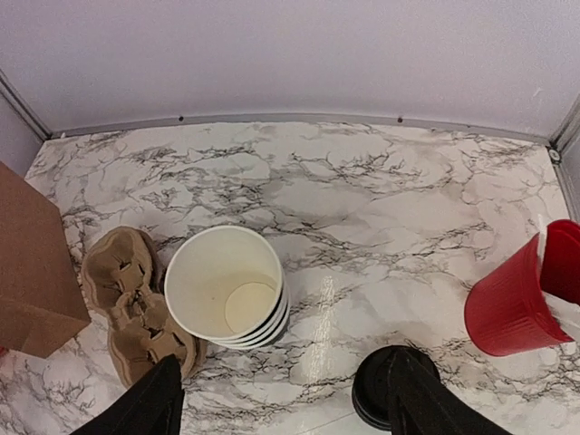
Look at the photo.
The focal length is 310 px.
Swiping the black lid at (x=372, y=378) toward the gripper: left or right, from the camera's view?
Left.
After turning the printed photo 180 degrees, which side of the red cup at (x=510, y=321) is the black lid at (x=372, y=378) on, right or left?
Right.
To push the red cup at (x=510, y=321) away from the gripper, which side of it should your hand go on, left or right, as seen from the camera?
Left.
